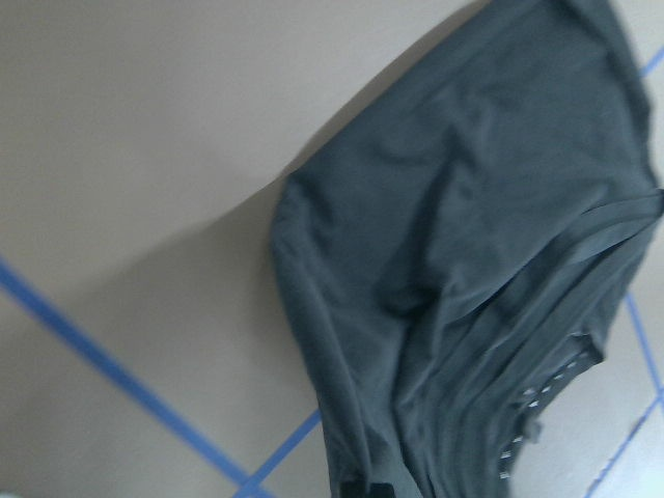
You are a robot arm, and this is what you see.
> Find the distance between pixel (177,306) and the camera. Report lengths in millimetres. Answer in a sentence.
Pixel (177,306) is at a depth of 283 millimetres.
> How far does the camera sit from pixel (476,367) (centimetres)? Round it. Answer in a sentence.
Along the camera's viewing axis, pixel (476,367) is 39 centimetres out.
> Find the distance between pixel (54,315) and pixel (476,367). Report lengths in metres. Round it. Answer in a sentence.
A string stretched from pixel (54,315) to pixel (476,367) would measure 0.30 metres.
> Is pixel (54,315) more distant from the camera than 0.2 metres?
Yes
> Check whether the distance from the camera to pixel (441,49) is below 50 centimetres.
Yes
